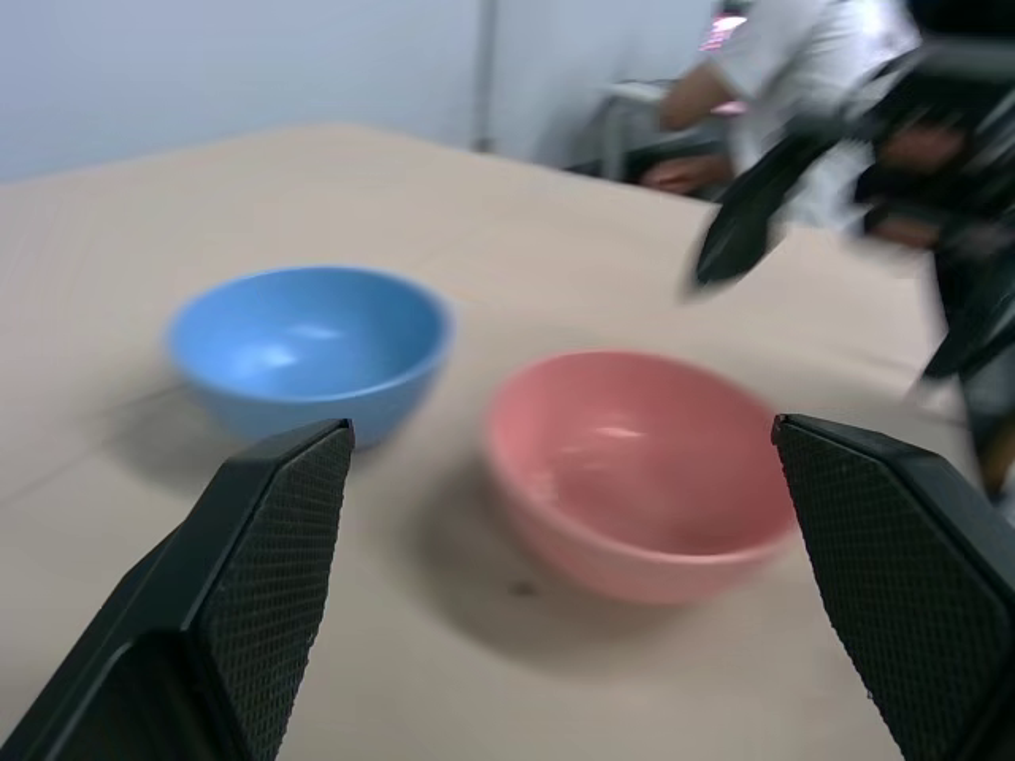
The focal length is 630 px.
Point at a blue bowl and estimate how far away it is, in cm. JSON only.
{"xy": [310, 340], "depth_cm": 36.0}
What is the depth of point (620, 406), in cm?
31.2
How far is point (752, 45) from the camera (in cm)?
100.0
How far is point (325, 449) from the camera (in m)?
0.090
